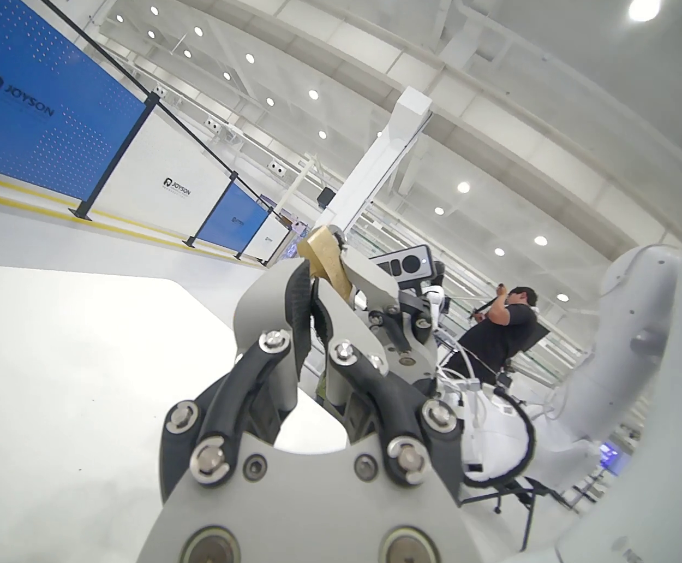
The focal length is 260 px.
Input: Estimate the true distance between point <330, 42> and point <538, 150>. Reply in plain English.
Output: A straight line from point <330, 42> to point <538, 150> would be 15.3 feet long.
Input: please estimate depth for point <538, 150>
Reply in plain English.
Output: Seen from the camera, point <538, 150> lies at a depth of 16.2 feet.
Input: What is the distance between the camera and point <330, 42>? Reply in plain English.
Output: The camera's distance to point <330, 42> comes out to 17.2 feet.
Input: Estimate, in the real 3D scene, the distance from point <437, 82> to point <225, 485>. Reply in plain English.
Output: Point <225, 485> lies at a distance from point <437, 82> of about 21.3 feet.
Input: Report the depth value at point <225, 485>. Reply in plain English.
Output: The estimated depth of point <225, 485> from the camera is 0.2 feet.
